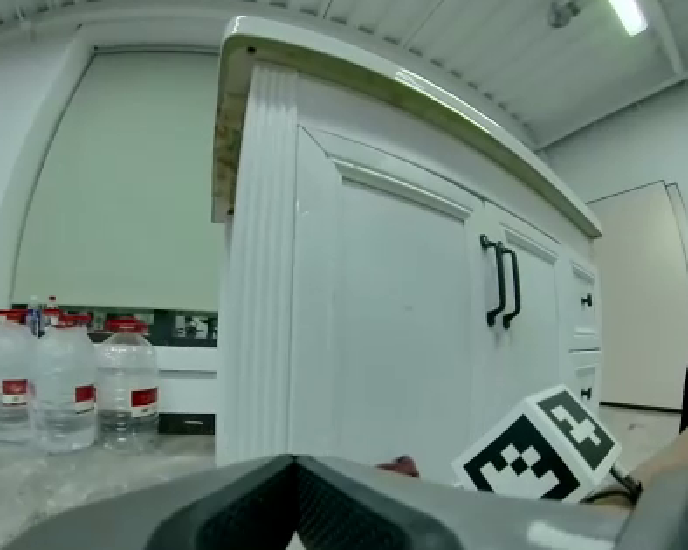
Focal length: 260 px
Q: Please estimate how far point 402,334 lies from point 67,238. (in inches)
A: Roughly 67.7 inches.
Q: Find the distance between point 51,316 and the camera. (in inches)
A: I'd say 23.0 inches.
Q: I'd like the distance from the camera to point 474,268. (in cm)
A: Around 34.9 centimeters.
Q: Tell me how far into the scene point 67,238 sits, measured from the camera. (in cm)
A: 97.3 centimeters from the camera.
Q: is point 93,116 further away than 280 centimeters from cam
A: no
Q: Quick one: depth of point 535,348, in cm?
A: Approximately 40.1 centimeters.
